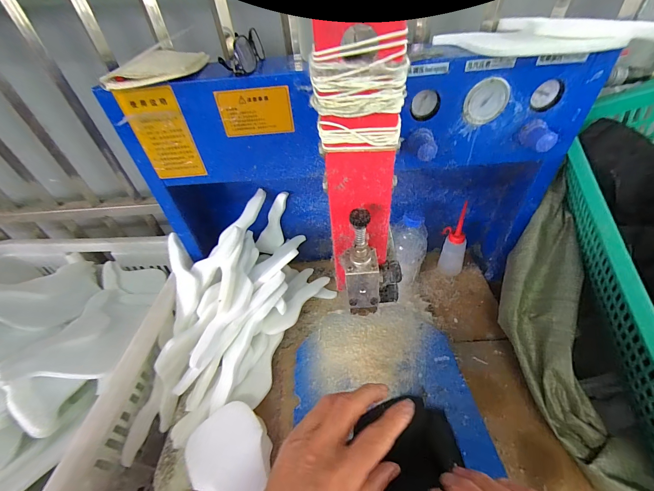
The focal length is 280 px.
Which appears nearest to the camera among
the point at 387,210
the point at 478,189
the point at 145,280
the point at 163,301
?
the point at 387,210

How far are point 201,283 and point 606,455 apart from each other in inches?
26.32

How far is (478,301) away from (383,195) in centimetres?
47.0

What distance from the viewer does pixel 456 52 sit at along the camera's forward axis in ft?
1.19

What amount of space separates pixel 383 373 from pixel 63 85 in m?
0.74

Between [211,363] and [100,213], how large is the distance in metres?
0.50

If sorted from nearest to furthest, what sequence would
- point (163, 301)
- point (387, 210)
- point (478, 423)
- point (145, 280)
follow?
point (387, 210) → point (478, 423) → point (163, 301) → point (145, 280)

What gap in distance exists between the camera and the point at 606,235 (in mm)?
349

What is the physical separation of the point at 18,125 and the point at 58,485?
28.56 inches

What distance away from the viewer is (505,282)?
1.668 ft

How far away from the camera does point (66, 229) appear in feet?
2.34

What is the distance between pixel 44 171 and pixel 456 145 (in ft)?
2.92

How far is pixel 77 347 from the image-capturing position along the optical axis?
47.3 centimetres

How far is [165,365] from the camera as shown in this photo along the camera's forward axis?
0.48m

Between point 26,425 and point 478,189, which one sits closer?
point 26,425

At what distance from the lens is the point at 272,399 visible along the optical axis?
1.602 ft

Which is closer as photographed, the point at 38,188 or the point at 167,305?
the point at 167,305

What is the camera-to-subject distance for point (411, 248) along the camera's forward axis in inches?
22.84

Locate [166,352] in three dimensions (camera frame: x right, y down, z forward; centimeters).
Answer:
(-27.4, 18.1, 47.6)

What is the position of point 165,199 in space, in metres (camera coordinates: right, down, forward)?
(-0.284, -0.080, 0.491)

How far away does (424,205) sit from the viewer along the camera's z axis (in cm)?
62.1

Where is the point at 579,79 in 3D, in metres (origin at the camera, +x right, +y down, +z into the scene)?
(0.329, -0.216, 0.364)

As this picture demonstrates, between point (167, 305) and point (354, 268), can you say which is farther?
point (167, 305)
